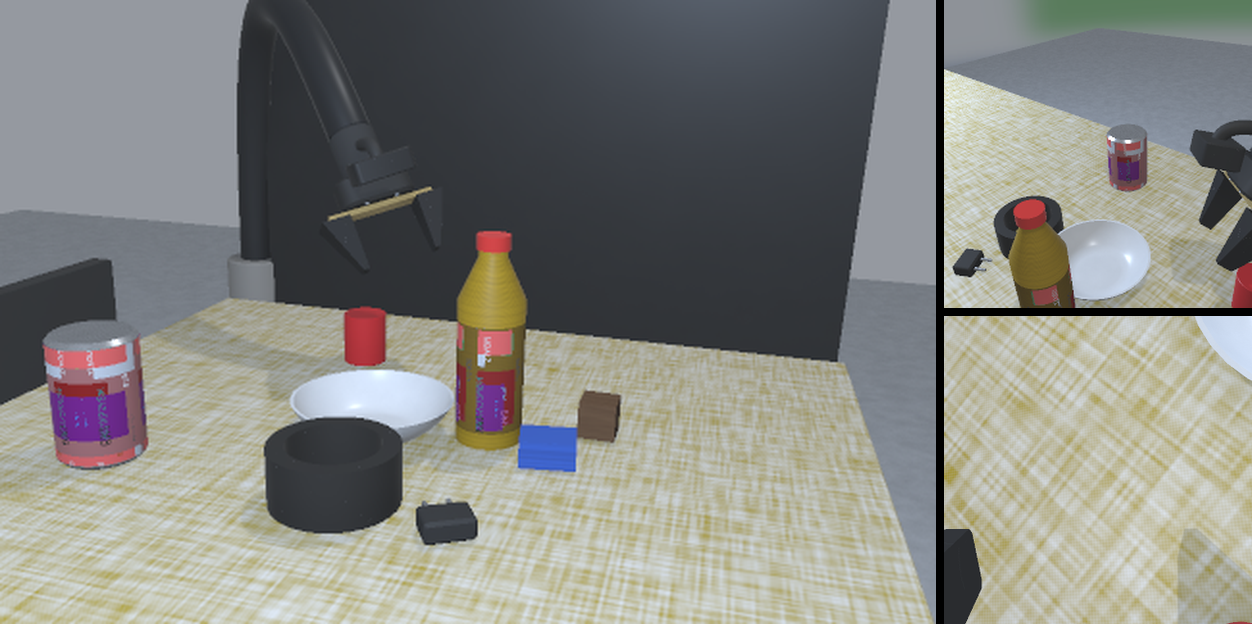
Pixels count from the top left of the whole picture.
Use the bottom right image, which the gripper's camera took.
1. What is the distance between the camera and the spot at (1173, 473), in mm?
214mm
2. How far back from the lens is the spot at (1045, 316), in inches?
10.3in
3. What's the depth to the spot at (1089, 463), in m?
0.233m
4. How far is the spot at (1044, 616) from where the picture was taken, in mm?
227mm
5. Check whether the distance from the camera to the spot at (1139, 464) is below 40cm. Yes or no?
Yes
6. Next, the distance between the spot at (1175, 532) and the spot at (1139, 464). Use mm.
44mm
